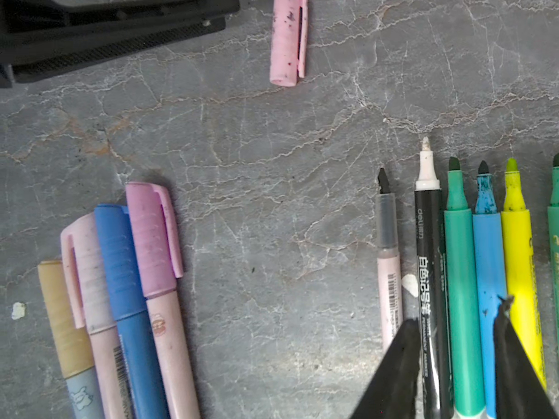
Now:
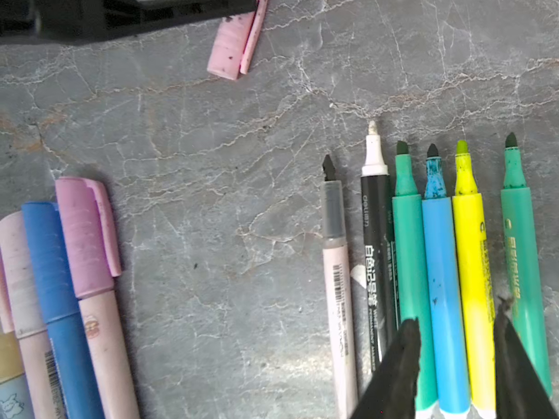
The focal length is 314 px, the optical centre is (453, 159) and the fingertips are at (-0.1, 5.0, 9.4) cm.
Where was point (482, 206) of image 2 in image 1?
[529, 222]
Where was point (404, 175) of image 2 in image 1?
[456, 190]
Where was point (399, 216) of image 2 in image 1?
[450, 229]
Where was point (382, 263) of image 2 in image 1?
[435, 274]
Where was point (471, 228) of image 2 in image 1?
[520, 243]
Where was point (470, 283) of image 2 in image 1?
[519, 296]
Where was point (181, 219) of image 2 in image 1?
[240, 224]
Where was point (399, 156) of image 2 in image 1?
[451, 172]
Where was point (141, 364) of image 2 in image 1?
[200, 362]
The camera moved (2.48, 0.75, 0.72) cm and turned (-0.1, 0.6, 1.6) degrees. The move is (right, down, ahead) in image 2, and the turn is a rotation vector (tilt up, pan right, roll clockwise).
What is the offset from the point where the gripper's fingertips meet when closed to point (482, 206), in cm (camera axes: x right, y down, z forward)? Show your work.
Match in image 1: (529, 222)
Lens distortion: small
Without the rotation = (529, 222) rotated by (0.1, -0.6, -1.6) degrees = (527, 219)
Disparity in x = 527 − 482 = 45 px
Pixels from centre = 527 − 453 = 74 px
Depth = (focal length × move right − pixels from centre × move ahead) / disparity = (314 × 2.48 − 74 × 0.72) / 45 = (778.72 − 53.28) / 45 = 725.44 / 45 = 16.1 cm
Right of the camera = (x − centre x) × depth / focal length = (482 − 453) × 16.1 / 314 = 1.5 cm
Down from the camera = (y − centre y) × depth / focal length = (206 − 159) × 16.1 / 314 = 2.4 cm
From the fingertips = (right, down, depth) − fingertips = (1.5, 2.4, 16.1) − (-0.1, 5.0, 9.4) = (1.6, -2.6, 6.7) cm
Is that point where the fingertips would close? no
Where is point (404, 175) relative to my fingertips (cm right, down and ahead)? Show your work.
Match in image 1: (456, 190)
Lens distortion: small
Without the rotation = (456, 190) rotated by (0.1, -0.6, -1.6) degrees = (454, 189)
Disparity in x = 454 − 404 = 50 px
Pixels from centre = 454 − 453 = 1 px
Depth = (focal length × move right − pixels from centre × move ahead) / disparity = (314 × 2.48 − 1 × 0.72) / 50 = (778.72 − 0.72) / 50 = 778 / 50 = 15.6 cm
Right of the camera = (x − centre x) × depth / focal length = (404 − 453) × 15.6 / 314 = -2.4 cm
Down from the camera = (y − centre y) × depth / focal length = (175 − 159) × 15.6 / 314 = 0.8 cm
From the fingertips = (right, down, depth) − fingertips = (-2.4, 0.8, 15.6) − (-0.1, 5.0, 9.4) = (-2.3, -4.2, 6.2) cm
Is that point where the fingertips would close? no
